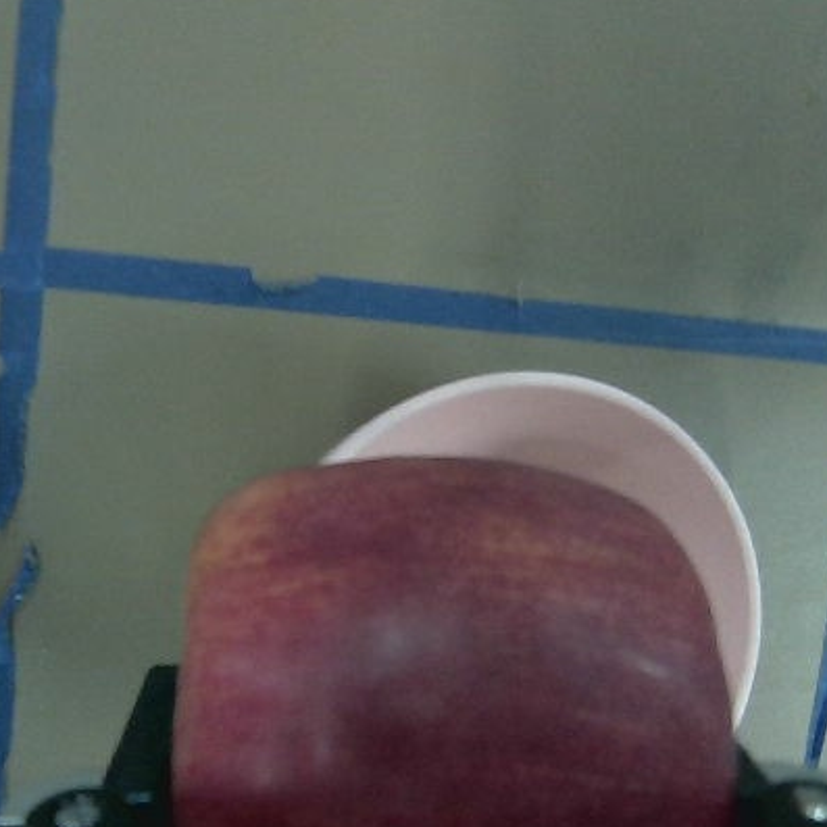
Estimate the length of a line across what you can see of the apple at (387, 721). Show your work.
True size ≈ 6.7 cm
Opposite edges: (176, 721), (730, 721)
Size in pixels = 730 - 176 = 554 px
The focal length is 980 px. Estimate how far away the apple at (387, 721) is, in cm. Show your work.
Distance = focal length × true size / size in pixels = 980 × 6.7 / 554 = 11.9 cm
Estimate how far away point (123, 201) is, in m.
0.23
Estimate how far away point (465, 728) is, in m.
0.11
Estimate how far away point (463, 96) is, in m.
0.25
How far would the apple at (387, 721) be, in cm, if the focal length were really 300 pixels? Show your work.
Distance = focal length × true size / size in pixels = 300 × 6.7 / 554 = 3.6 cm
